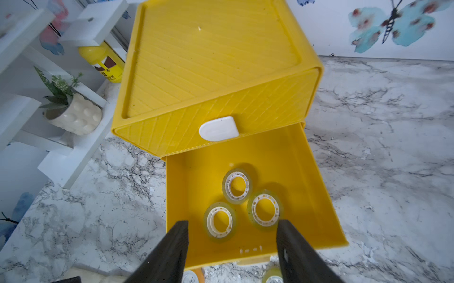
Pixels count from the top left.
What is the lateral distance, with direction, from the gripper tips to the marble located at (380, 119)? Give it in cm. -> 29.1 centimeters to the right
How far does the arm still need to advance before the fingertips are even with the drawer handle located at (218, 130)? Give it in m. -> 0.078 meters
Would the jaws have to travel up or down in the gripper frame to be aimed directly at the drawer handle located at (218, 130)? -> up
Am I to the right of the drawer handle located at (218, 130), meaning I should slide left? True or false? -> true
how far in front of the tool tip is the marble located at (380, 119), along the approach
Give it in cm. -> 23.0 centimeters
